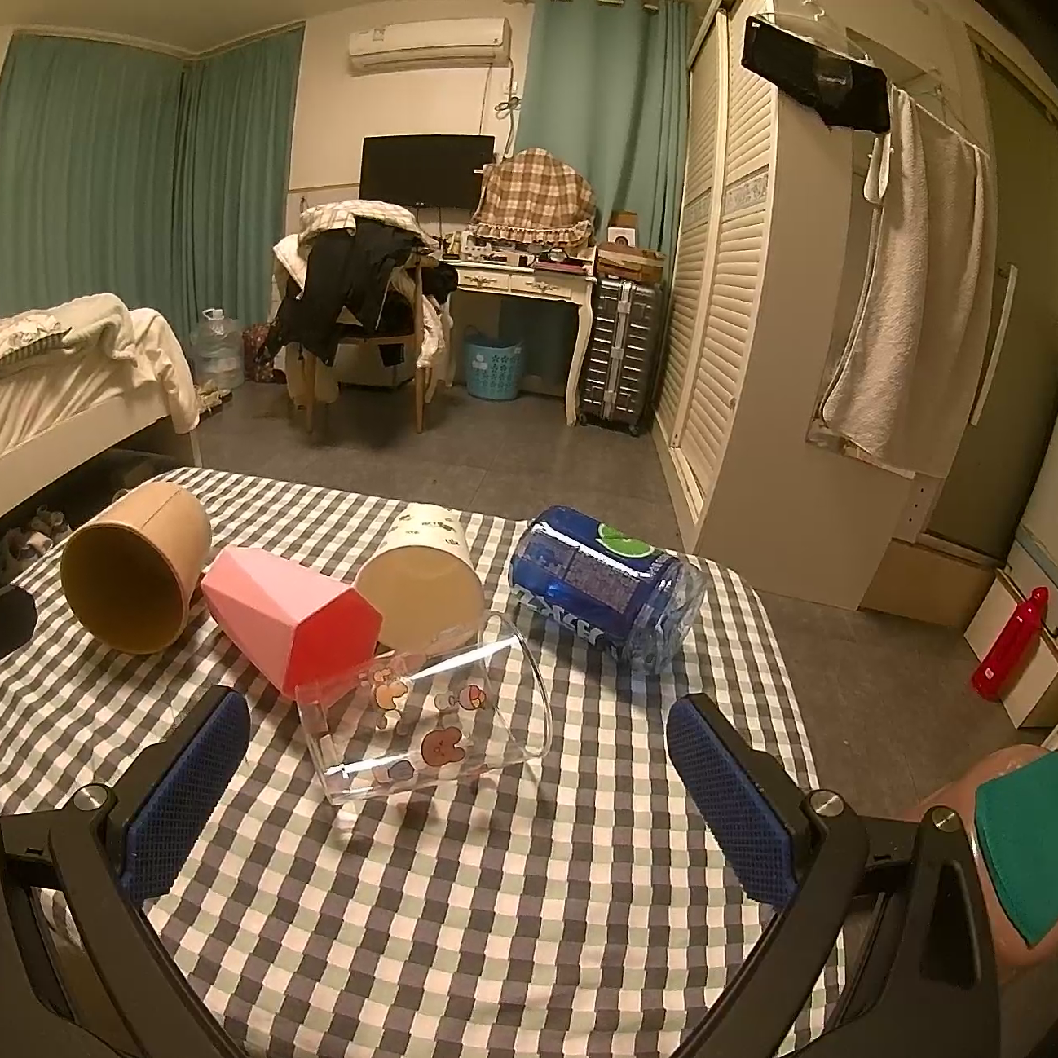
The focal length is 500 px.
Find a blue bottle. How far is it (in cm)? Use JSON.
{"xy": [630, 597], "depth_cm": 26.1}
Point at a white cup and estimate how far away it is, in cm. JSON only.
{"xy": [426, 590], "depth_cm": 26.7}
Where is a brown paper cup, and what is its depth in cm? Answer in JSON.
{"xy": [132, 568], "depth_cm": 29.7}
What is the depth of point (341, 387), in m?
2.451
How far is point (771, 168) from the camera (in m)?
0.715
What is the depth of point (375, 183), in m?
2.204
